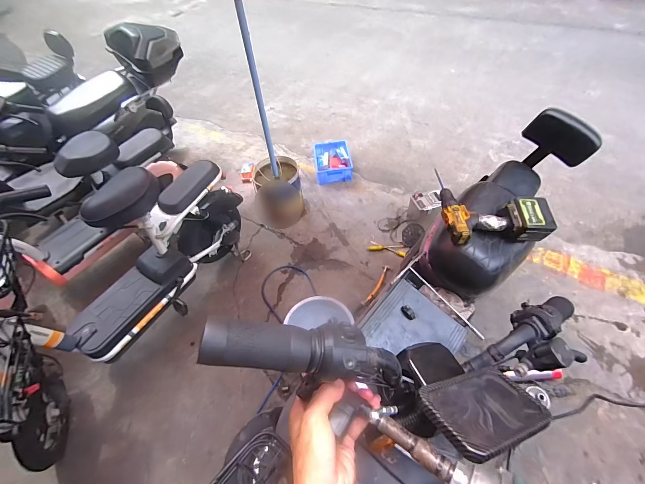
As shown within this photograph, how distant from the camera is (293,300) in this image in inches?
63.57

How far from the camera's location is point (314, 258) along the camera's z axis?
176.7cm

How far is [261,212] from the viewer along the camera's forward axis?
1829mm

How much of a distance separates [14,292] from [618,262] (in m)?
2.961

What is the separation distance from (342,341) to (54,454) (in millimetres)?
1553

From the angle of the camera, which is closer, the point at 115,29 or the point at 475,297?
the point at 475,297

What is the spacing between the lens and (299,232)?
1.866 m

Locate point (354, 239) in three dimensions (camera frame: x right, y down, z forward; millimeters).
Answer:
(197, -13, 1816)

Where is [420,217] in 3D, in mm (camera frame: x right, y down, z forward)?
(548, -138, 1674)

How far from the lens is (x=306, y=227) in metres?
1.880

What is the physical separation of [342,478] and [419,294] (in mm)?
611

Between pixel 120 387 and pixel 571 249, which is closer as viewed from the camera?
pixel 120 387

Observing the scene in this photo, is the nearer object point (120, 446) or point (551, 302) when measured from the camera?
point (551, 302)

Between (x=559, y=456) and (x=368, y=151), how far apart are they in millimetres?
1919

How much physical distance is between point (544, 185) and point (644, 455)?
1.414m

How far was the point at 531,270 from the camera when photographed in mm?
1638

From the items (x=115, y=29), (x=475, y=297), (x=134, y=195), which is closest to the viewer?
(x=475, y=297)

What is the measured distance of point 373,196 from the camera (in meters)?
1.983

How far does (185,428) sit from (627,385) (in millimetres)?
1827

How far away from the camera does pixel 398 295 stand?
0.849m

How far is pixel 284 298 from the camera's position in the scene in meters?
1.616

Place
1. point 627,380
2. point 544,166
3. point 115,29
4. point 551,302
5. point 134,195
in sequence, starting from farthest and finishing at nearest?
point 544,166 > point 115,29 > point 627,380 > point 134,195 > point 551,302

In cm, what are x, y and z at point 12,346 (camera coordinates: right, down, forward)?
(-92.9, 31.3, 90.0)
